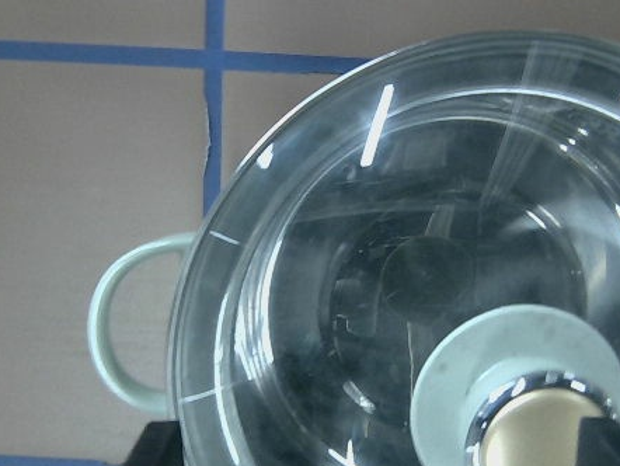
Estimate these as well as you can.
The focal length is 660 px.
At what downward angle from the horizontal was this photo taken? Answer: 82 deg
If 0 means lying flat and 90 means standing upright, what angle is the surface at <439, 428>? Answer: 16 deg
